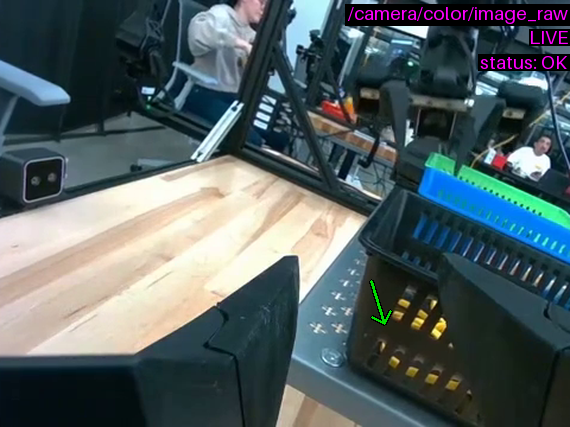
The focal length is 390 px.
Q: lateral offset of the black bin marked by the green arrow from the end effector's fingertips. Right by 0.5 cm.
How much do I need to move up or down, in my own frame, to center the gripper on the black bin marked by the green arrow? Down by 3.3 cm.
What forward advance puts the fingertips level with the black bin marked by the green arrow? 2.4 cm.
